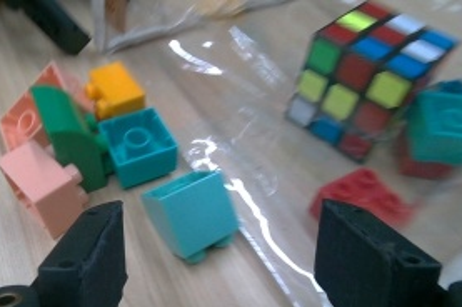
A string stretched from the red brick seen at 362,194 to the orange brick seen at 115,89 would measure 13.5 cm.
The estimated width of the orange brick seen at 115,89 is 2.6 cm.
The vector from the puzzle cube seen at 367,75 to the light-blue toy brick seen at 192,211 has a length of 11.0 cm.
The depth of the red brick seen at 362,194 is 17.4 cm.
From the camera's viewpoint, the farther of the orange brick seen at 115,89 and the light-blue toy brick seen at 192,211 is the orange brick.
